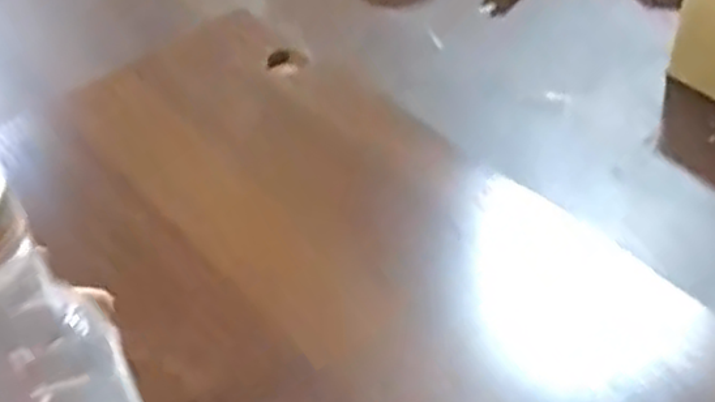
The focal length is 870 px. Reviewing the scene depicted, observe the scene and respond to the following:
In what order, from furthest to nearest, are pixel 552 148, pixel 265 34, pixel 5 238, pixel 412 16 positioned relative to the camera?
pixel 412 16 → pixel 552 148 → pixel 265 34 → pixel 5 238

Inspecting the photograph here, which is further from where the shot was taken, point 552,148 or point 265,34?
point 552,148

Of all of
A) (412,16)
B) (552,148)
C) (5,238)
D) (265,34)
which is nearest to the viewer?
(5,238)

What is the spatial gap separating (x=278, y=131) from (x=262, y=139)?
1.3 centimetres

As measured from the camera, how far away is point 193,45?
692mm

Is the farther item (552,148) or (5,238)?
(552,148)

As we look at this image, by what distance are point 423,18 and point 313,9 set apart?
11.7 centimetres

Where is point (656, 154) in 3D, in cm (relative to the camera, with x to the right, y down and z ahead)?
(23.8, -3.6, 71.9)

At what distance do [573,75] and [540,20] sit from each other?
0.274 ft

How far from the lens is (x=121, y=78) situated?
712 millimetres

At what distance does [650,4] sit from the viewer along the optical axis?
0.832 m

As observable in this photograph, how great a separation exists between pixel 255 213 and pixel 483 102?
240 millimetres

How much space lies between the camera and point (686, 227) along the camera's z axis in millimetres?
669

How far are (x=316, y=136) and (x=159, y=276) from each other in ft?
0.653

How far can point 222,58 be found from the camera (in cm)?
66.9

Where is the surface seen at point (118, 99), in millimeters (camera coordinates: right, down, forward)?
(-193, -81, 693)

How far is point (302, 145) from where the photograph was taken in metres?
0.659

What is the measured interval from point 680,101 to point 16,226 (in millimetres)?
629

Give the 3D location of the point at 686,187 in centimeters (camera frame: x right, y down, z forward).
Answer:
(25.2, -1.0, 69.3)

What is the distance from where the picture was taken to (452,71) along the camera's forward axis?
2.631 ft

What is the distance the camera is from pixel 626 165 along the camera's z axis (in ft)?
2.360

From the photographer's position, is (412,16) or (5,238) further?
(412,16)

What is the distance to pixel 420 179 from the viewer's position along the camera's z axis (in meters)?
0.666
